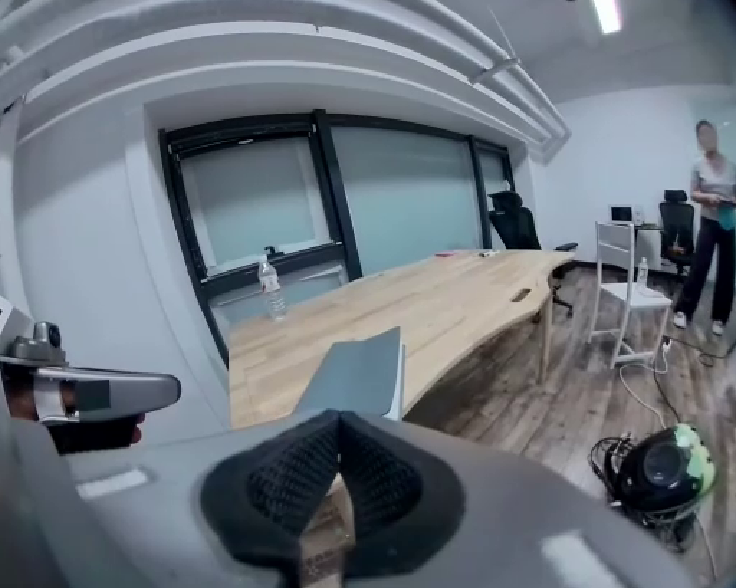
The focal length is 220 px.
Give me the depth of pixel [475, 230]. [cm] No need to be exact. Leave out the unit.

221

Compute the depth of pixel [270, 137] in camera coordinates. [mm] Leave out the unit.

1034

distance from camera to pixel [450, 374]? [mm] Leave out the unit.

1371

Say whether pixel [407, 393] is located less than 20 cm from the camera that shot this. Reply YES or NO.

NO.

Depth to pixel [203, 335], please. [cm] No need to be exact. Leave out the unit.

83

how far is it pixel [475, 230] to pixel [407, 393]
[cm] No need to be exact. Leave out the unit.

236

